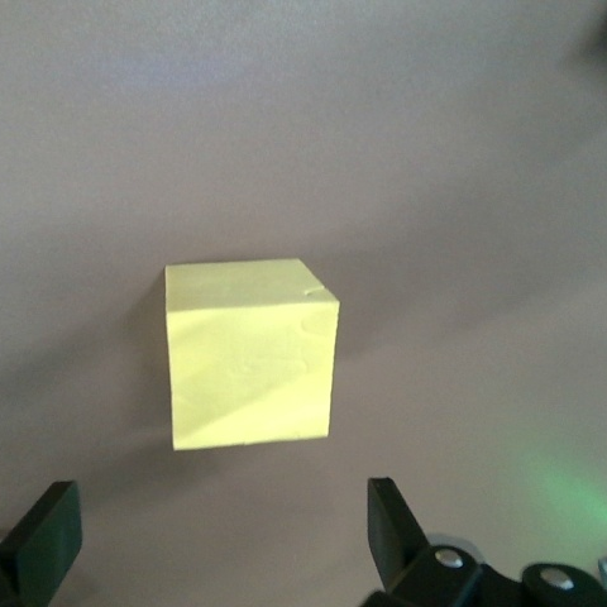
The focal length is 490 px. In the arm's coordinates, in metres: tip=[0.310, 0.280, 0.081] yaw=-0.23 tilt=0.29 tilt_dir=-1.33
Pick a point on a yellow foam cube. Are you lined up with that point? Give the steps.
Yellow foam cube: at (252, 325)
Where the gripper would land: (218, 435)
Offset right in the picture: about 0.013 m
Offset up in the picture: about 0.044 m
Picture right, in the arm's axes = (cos(yaw), sin(yaw)) = (cos(-0.23), sin(-0.23)) = (0.974, -0.228)
Picture up, in the arm's axes = (-sin(yaw), cos(yaw)) = (0.228, 0.974)
Move = offset right * picture right + offset up * picture up = 0.013 * (0.974, -0.228) + 0.044 * (0.228, 0.974) = (0.023, 0.040) m
Goal = tip + move = (0.310, 0.280) + (0.023, 0.040) = (0.333, 0.320) m
Distance to move = sqrt(0.023^2 + 0.040^2) = 0.046 m
Lined up (within 0.02 m)? 0.046 >= 0.02, so no
